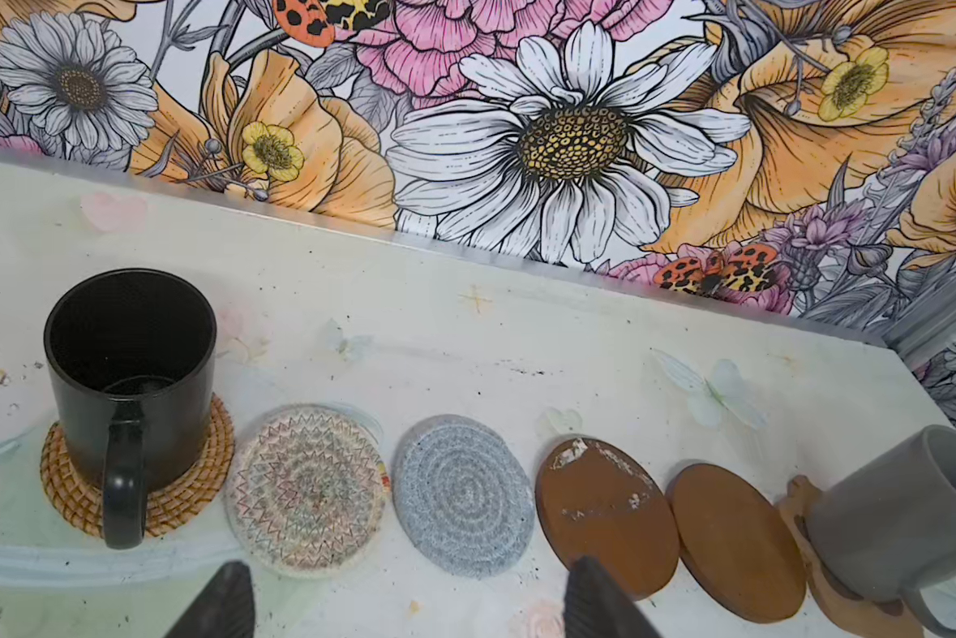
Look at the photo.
Question: How distant is the black mug @ (132, 327) from the brown round coaster @ (602, 506), in cm? No need to be exact.
Answer: About 34 cm.

Question: Which object lies further away from the lens, the brown round coaster @ (602, 506) or the black mug @ (132, 327)?
Answer: The brown round coaster.

Question: What's the span of the black mug @ (132, 327) along its longest direction, in cm? No need to be exact.
Answer: About 12 cm.

